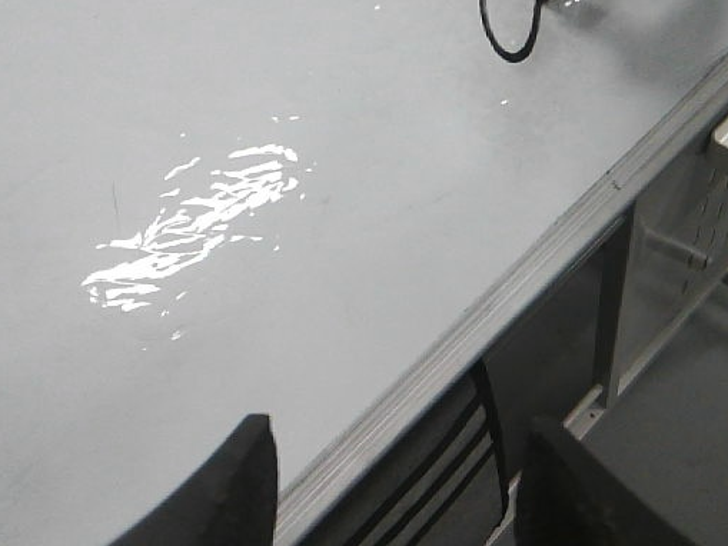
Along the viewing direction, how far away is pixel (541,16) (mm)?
Roughly 330 mm.
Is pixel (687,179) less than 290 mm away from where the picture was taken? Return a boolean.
False
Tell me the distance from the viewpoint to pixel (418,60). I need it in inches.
Roughly 12.1 in.
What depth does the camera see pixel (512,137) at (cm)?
Roughly 32.6 cm.
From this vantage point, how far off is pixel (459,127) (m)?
Roughly 0.315 m.
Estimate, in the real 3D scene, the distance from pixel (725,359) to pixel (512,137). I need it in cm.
Roughly 100.9 cm.
